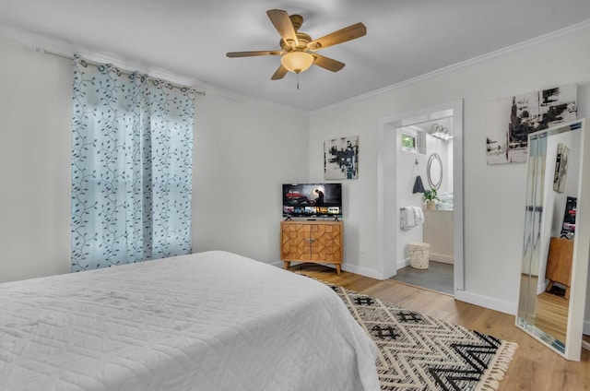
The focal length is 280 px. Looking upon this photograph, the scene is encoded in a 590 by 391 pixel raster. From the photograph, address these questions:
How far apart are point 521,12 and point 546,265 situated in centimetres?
196

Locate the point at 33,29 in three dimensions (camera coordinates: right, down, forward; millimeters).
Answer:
(-2126, -1346, 2252)

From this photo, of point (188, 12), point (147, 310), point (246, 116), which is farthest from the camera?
point (246, 116)

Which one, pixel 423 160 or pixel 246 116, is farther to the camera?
pixel 423 160

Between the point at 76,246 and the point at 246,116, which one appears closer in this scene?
the point at 76,246

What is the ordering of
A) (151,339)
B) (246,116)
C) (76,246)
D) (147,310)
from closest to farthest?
(151,339) → (147,310) → (76,246) → (246,116)

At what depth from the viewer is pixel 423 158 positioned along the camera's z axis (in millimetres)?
5023

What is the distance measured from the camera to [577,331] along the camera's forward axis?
6.24 ft

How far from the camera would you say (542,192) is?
2.28m

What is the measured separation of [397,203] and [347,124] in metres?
1.48

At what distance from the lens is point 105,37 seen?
236 cm

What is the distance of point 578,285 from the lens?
195 cm

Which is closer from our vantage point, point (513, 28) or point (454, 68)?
point (513, 28)

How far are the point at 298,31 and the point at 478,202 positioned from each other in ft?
7.85

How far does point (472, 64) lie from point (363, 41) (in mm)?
1278

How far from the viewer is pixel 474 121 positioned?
2850 millimetres

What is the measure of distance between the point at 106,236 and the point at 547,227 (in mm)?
3803

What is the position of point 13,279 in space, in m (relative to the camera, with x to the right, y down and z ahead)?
(-2.28, 0.68, 2.24)

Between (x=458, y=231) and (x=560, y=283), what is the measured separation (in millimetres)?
931

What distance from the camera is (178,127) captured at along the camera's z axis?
122 inches

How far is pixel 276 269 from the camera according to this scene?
1805 millimetres

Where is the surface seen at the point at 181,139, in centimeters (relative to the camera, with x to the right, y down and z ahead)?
(-128, -63, 311)

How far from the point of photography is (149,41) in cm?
244
